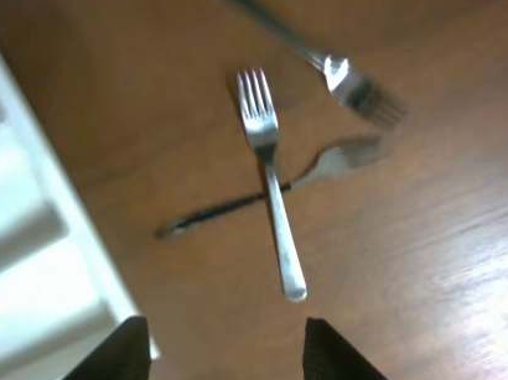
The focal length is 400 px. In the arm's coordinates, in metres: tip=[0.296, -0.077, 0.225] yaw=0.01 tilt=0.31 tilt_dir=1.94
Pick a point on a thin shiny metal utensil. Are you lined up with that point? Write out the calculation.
Thin shiny metal utensil: pixel (257, 109)
Where the gripper would land: (256, 191)
Error right in the picture ≈ 0.000 m
Error up in the picture ≈ 0.067 m
Picture right, in the arm's axes = (cos(yaw), sin(yaw)) = (cos(0.01), sin(0.01)) = (1.000, 0.010)
Picture up, in the arm's axes = (-sin(yaw), cos(yaw)) = (-0.010, 1.000)
Move = error right × picture right + error up × picture up = 0.000 × (1.000, 0.010) + 0.067 × (-0.010, 1.000) = (-0.001, 0.067) m
Goal = tip + move = (0.296, -0.077) + (-0.001, 0.067) = (0.295, -0.010) m
Length of the move = √((-0.001)² + 0.067²) = 0.067 m
Lined up (within 0.02 m)? 0.067 ≥ 0.02, so no
